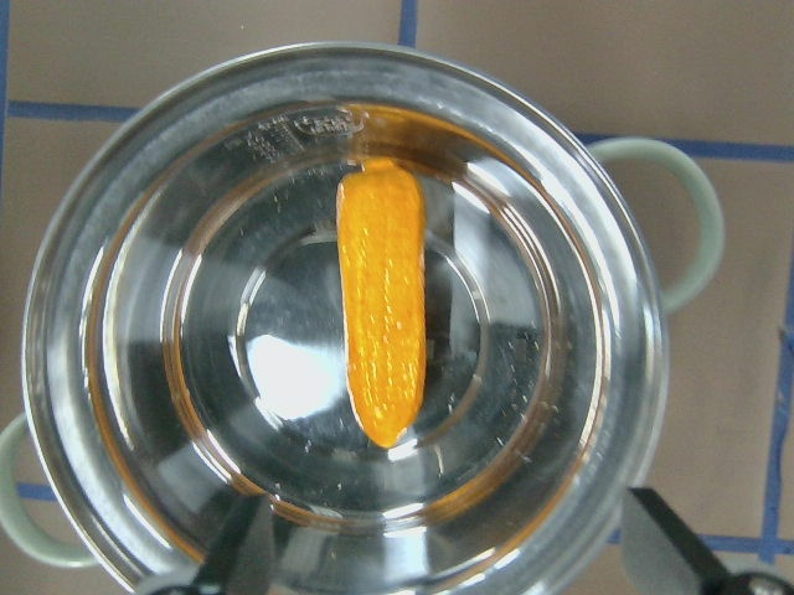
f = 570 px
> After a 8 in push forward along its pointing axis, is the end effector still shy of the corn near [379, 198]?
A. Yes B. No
B
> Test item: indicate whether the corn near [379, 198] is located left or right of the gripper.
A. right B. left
B
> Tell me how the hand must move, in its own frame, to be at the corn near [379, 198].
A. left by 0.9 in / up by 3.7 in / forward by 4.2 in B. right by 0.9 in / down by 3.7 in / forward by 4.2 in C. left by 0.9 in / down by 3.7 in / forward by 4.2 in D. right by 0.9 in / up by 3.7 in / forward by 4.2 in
A
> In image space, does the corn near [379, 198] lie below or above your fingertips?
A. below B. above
B
